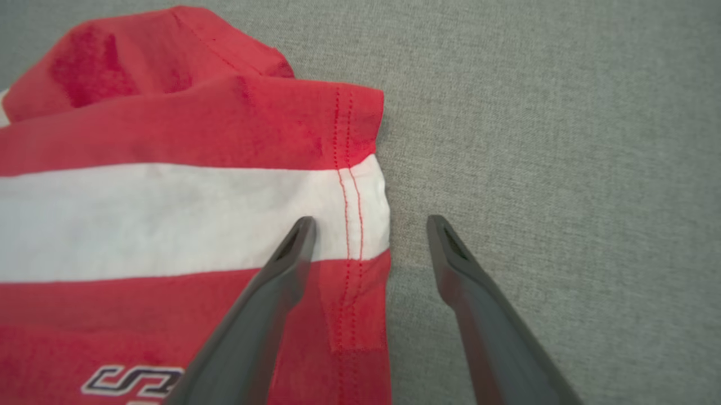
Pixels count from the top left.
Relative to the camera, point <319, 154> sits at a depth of 4 in.
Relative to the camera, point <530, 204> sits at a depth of 4 in.
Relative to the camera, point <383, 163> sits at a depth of 5 in.
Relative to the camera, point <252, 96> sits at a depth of 4 in.
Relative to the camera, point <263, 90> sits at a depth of 4 in.
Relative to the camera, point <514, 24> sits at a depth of 5 in.
